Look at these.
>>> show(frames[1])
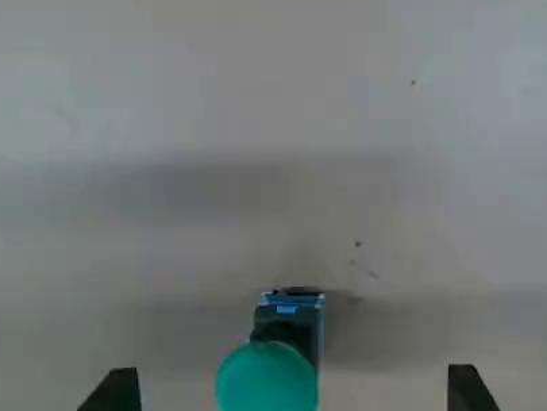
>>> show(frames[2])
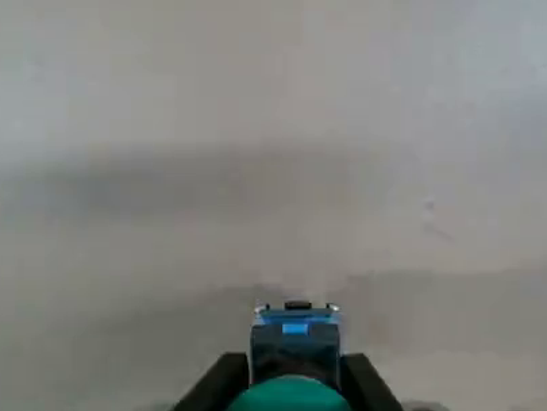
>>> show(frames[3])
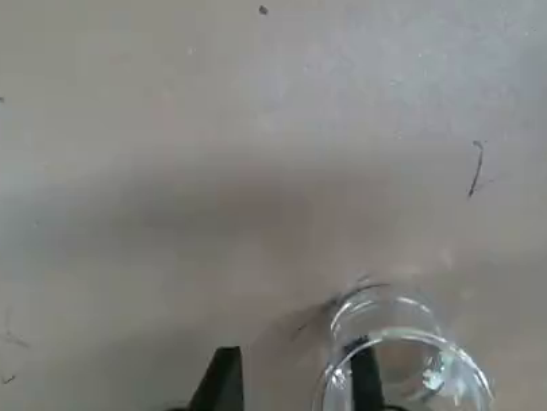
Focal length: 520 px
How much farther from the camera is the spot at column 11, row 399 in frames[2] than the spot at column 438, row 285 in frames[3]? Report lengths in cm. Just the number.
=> 6.9
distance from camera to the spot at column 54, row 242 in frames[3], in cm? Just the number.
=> 20.8
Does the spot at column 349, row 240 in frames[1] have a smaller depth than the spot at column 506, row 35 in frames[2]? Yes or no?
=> no
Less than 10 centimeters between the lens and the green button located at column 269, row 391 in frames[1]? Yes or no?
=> no
